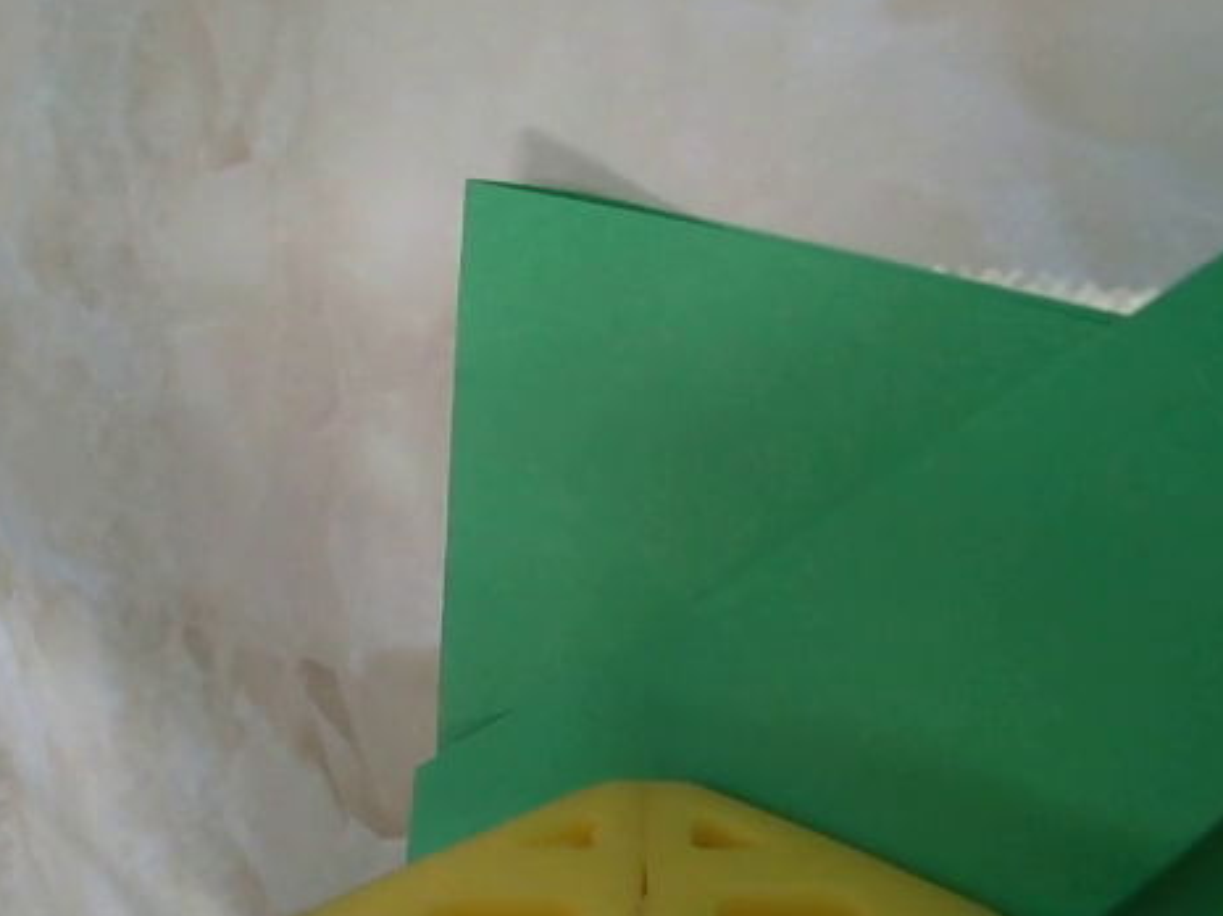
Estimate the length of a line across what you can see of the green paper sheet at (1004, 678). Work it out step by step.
True size ≈ 3.0 cm
Opposite edges: (884, 483), (1132, 887)
Size in pixels = √((1132 - 884)² + (887 - 483)²) = 474 px
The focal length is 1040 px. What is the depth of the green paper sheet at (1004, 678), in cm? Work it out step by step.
Distance = focal length · true size / size in pixels = 1040 · 3.0 / 474 = 6.6 cm
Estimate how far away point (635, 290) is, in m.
0.087
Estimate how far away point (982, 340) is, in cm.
6.8
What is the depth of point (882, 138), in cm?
7.3
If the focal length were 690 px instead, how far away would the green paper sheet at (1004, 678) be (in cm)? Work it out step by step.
Distance = focal length · true size / size in pixels = 690 · 3.0 / 474 = 4.4 cm
